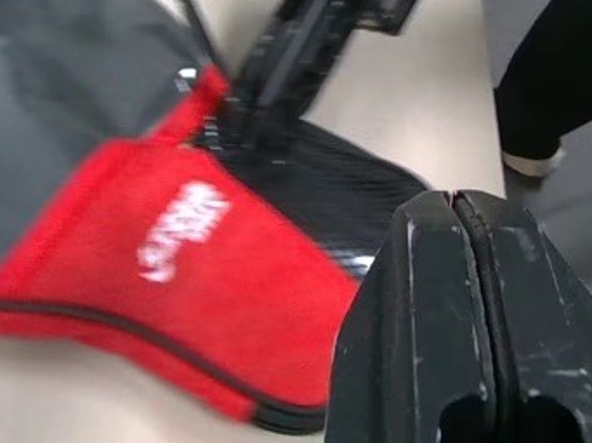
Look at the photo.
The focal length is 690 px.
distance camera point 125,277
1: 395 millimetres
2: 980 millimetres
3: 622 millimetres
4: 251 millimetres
4: 251 millimetres
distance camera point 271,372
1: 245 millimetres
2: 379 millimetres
1: 245 millimetres
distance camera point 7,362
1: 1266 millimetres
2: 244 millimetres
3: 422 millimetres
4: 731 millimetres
2: 244 millimetres
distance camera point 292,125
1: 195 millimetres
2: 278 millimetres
2: 278 millimetres
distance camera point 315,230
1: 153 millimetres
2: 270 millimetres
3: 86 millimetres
2: 270 millimetres
